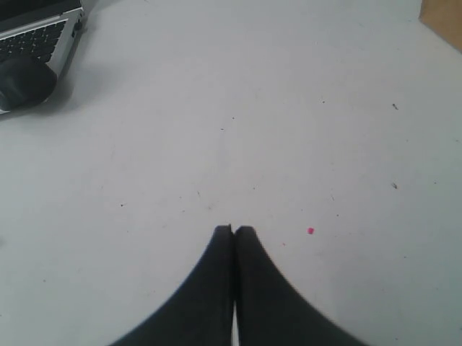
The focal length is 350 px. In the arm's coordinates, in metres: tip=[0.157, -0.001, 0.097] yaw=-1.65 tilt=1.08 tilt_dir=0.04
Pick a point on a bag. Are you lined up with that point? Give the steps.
Bag: pixel (442, 14)
Going straight down, the gripper lands at: (275, 336)
Error right in the image ≈ 0.158 m
Error up in the image ≈ 0.219 m
Image right, in the arm's axes = (cos(yaw), sin(yaw)) = (cos(-1.65), sin(-1.65)) = (-0.079, -0.997)
Image up, in the arm's axes = (-sin(yaw), cos(yaw)) = (0.997, -0.079)
Move = error right × image right + error up × image up = 0.158 × (-0.079, -0.997) + 0.219 × (0.997, -0.079) = (0.206, -0.175) m
Goal = tip + move = (0.157, -0.001) + (0.206, -0.175) = (0.363, -0.176) m
Distance to move = √(0.206² + (-0.175)²) = 0.270 m
Lined up (within 0.02 m)? 0.270 ≥ 0.02, so no
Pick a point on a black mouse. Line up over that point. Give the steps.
Black mouse: pixel (27, 81)
Going straight down, the gripper lands at: (275, 336)
Error right in the image ≈ -0.243 m
Error up in the image ≈ 0.262 m
Image right, in the arm's axes = (cos(yaw), sin(yaw)) = (cos(-1.65), sin(-1.65)) = (-0.079, -0.997)
Image up, in the arm's axes = (-sin(yaw), cos(yaw)) = (0.997, -0.079)
Move = error right × image right + error up × image up = -0.243 × (-0.079, -0.997) + 0.262 × (0.997, -0.079) = (0.280, 0.222) m
Goal = tip + move = (0.157, -0.001) + (0.280, 0.222) = (0.437, 0.221) m
Distance to move = √(0.280² + 0.222²) = 0.357 m
Lined up to begin with (within 0.02 m)? 0.357 ≥ 0.02, so no
